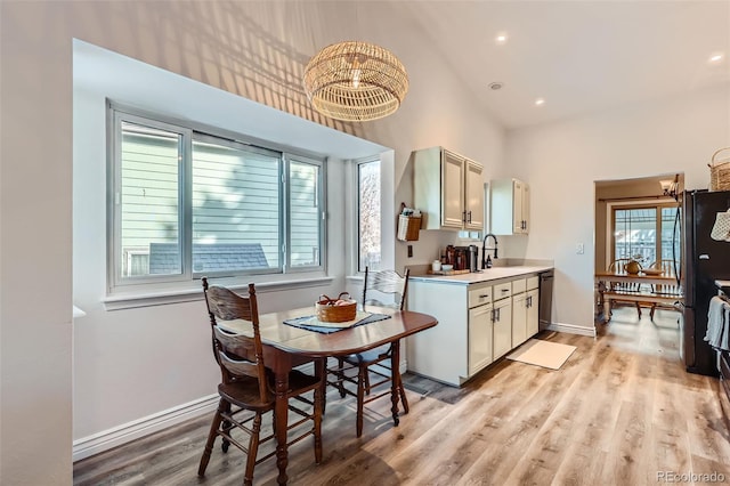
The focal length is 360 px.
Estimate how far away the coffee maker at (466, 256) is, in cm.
399.0
